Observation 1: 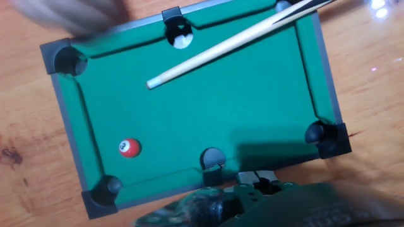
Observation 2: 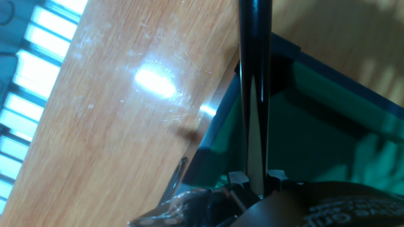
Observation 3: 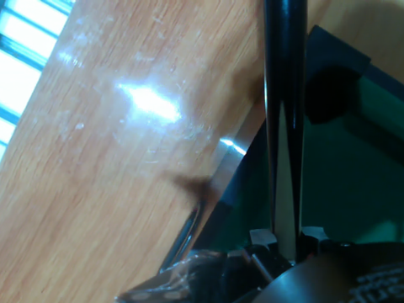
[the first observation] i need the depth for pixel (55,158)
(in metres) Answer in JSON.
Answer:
{"result_m": 0.431}
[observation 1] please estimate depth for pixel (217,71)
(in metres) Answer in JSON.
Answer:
{"result_m": 0.377}
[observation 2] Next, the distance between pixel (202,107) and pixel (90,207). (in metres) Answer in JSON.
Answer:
{"result_m": 0.161}
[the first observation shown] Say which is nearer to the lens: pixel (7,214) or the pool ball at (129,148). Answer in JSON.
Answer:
{"result": "pool ball at (129,148)"}
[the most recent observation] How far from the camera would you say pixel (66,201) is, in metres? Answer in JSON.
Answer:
{"result_m": 0.302}
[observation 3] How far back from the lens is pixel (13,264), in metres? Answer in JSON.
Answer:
{"result_m": 0.307}
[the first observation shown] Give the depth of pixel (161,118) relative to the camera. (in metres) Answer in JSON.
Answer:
{"result_m": 0.377}
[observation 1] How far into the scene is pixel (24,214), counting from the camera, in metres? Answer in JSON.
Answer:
{"result_m": 0.432}
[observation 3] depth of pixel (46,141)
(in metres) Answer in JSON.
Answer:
{"result_m": 0.295}
